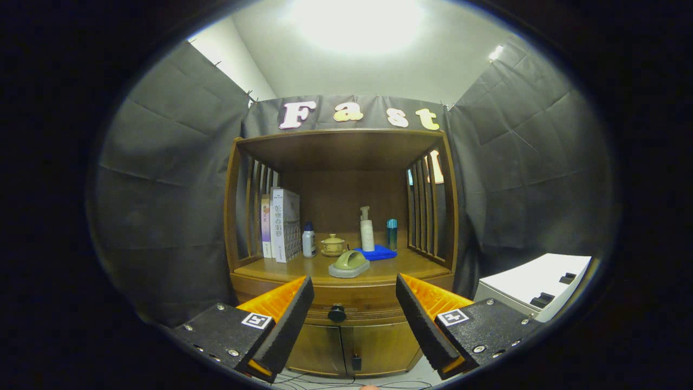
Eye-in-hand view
| the blue cloth @ (376, 252) behind the round black knob @ (337, 312) (depth) | 23 cm |
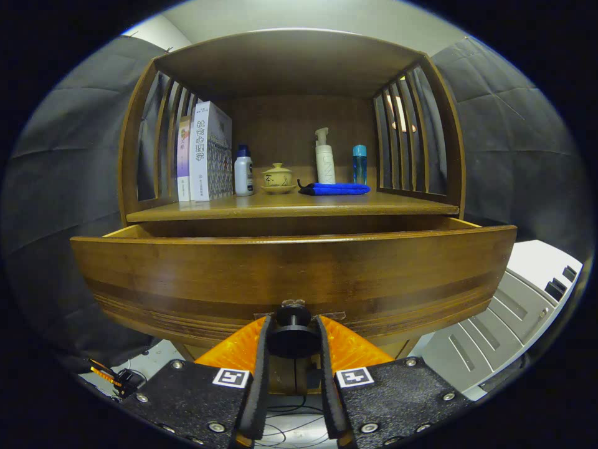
| the pump bottle @ (325, 159) behind pixel (175, 294) (depth) | 33 cm |
